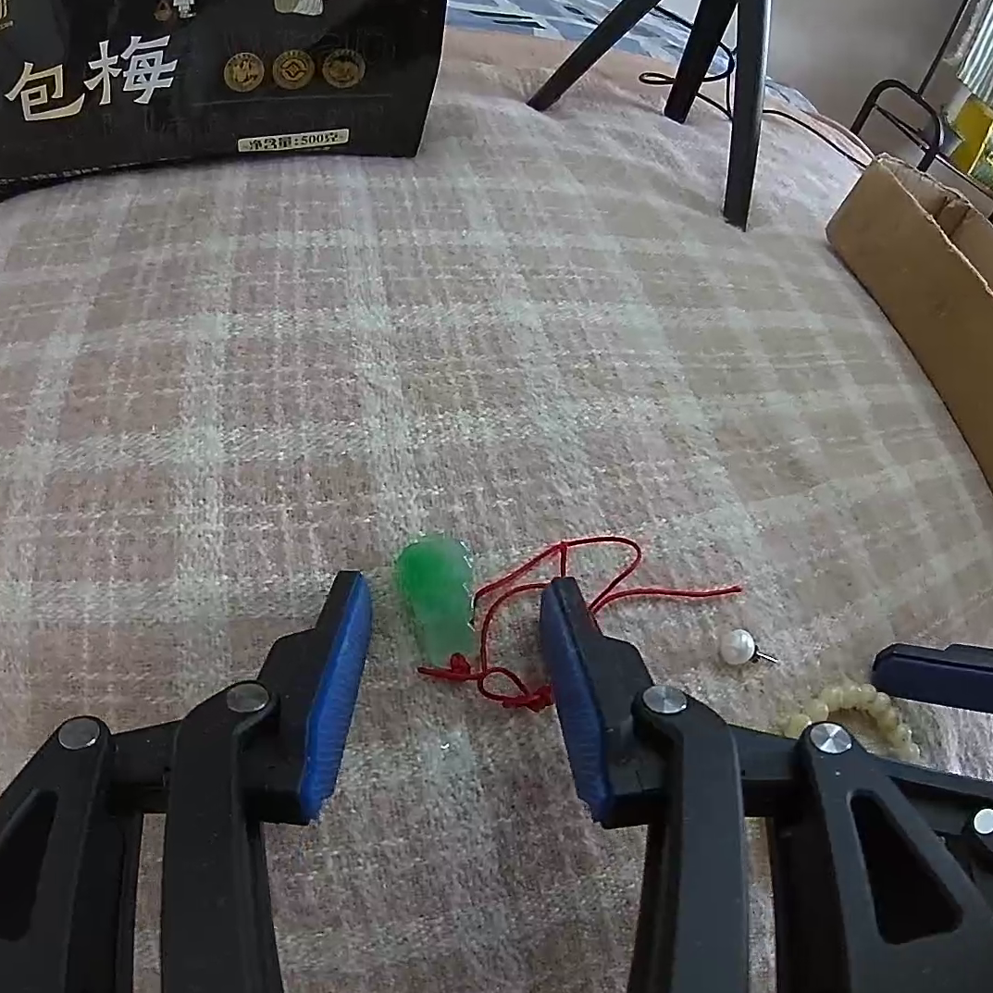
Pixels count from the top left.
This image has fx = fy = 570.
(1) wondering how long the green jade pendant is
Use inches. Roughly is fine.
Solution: 1
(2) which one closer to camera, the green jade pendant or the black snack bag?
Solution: green jade pendant
